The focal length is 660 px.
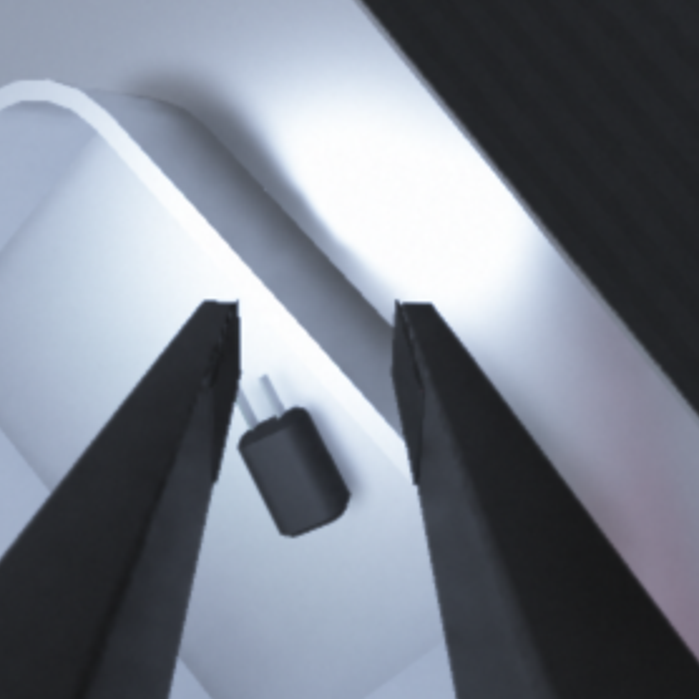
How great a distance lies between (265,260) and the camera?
20.6 centimetres

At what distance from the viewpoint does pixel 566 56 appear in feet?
3.379

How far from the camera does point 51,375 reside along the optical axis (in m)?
0.298

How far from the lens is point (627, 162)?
105.6 cm

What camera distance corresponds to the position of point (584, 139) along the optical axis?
1061mm

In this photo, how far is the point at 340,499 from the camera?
10.16 inches

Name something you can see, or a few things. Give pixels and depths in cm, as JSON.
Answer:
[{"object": "charger", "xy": [290, 466], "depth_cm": 25.4}, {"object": "bin", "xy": [33, 365], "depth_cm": 29.9}]

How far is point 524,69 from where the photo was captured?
105.1cm
